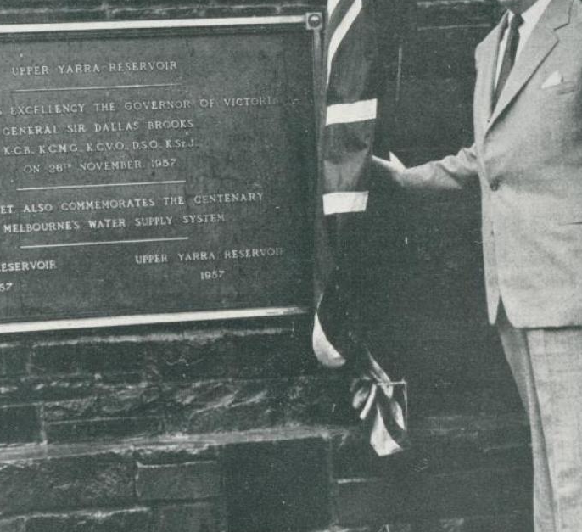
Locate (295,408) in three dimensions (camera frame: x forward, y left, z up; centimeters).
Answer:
(401, -2, -55)

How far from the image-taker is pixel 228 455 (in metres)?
3.86

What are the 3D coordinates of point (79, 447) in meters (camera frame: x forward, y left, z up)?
(3.82, 0.78, -0.67)

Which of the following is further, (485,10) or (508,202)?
(485,10)

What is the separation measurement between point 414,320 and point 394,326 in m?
0.08

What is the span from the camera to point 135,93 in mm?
3879

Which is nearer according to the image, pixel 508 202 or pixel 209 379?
pixel 508 202

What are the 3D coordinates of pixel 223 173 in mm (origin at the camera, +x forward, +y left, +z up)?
(3952, 254, 347)

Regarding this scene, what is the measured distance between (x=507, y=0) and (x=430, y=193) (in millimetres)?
888

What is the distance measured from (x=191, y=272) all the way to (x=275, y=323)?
1.23 ft

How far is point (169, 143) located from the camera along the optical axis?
391cm

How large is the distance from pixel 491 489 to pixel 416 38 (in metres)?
1.74

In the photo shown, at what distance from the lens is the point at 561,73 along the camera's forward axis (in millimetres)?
3250

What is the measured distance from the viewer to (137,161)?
12.8 ft

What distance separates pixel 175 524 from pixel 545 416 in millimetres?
1414

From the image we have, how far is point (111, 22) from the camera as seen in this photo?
3842mm

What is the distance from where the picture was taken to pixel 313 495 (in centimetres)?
390

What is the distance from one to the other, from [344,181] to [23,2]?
134 centimetres

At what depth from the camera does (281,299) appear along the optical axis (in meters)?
4.00

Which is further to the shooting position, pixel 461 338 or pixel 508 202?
pixel 461 338

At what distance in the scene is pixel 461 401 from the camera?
13.4ft
